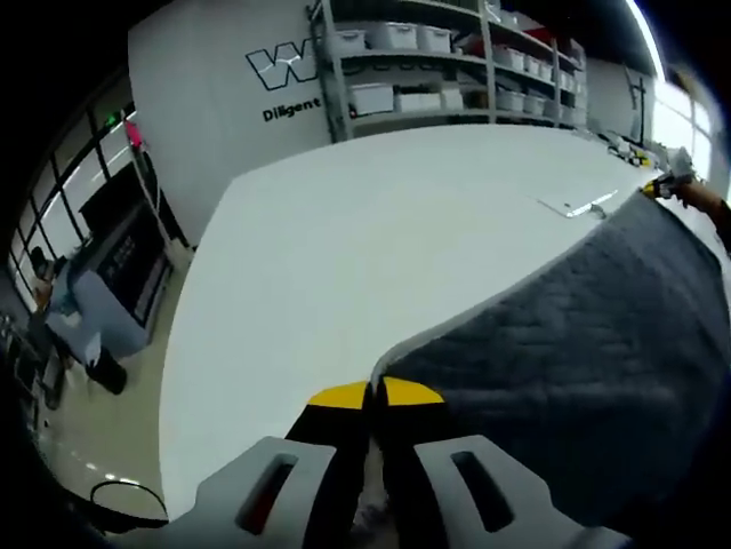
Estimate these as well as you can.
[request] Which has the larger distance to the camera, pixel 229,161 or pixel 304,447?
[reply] pixel 229,161
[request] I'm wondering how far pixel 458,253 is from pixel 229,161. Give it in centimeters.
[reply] 226.4 cm
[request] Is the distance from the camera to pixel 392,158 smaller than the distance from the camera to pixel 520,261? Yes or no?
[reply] no
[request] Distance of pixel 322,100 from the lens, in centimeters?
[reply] 178.1 cm
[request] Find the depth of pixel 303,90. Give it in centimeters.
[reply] 166.5 cm
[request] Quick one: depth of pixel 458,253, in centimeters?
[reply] 19.5 cm
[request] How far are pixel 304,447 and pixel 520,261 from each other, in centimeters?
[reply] 19.9 cm
